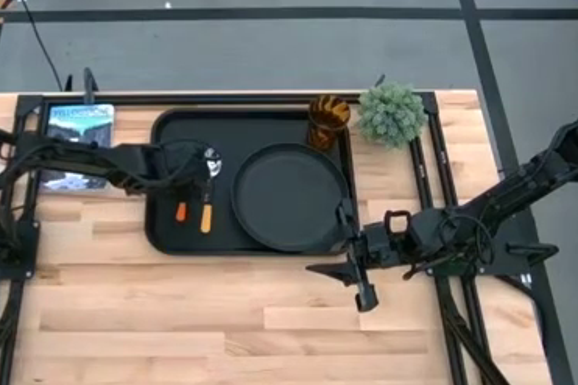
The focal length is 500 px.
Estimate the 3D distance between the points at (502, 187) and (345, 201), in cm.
23.8
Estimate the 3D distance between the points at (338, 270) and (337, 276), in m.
0.028
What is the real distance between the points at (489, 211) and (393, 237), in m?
0.152
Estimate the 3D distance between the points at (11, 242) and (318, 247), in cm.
55.9
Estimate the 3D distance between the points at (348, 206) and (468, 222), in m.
0.190
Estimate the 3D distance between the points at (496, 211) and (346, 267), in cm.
24.7
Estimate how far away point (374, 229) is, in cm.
75.6
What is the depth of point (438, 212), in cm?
74.9
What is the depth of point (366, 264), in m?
0.797
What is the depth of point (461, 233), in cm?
80.2
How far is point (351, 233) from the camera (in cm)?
81.6
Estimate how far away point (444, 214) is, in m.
0.748
